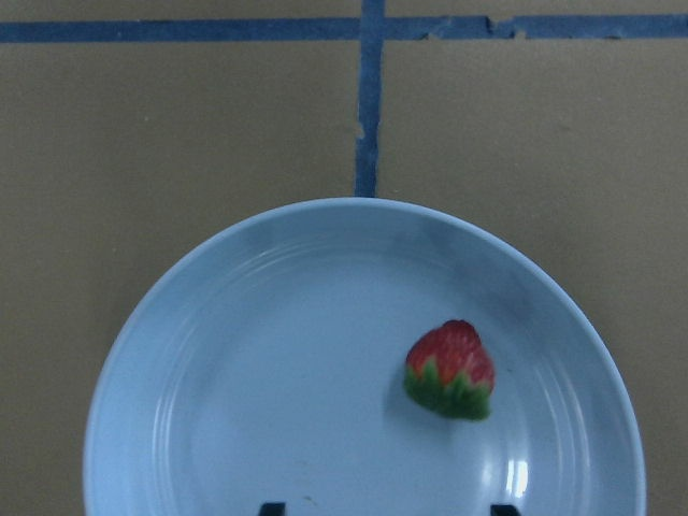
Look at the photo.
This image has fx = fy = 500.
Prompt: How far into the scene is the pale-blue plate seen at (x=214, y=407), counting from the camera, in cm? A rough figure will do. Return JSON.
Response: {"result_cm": 20}

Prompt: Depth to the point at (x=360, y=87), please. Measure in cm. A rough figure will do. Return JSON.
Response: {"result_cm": 21}

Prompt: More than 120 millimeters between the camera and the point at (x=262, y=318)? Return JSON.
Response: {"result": true}

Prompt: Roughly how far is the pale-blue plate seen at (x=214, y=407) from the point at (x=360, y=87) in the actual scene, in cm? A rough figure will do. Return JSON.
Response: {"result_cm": 15}

